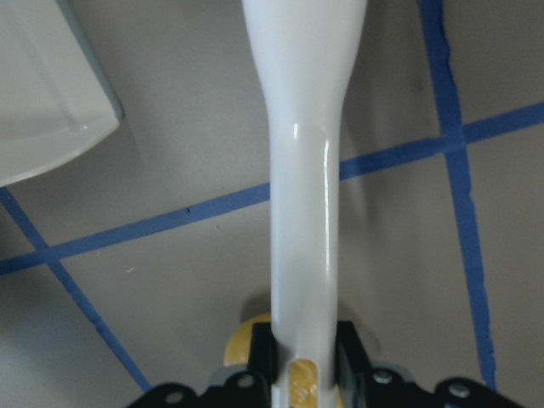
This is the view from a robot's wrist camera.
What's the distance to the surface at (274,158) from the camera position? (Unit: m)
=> 0.13m
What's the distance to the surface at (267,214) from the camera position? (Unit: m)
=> 0.21m
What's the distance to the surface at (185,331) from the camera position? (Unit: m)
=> 0.26m
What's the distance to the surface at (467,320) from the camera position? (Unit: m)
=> 0.24m
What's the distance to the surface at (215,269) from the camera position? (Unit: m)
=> 0.23m
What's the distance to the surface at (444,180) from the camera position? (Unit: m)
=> 0.19m
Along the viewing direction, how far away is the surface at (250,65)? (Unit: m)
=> 0.17m
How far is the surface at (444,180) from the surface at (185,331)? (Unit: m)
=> 0.19m
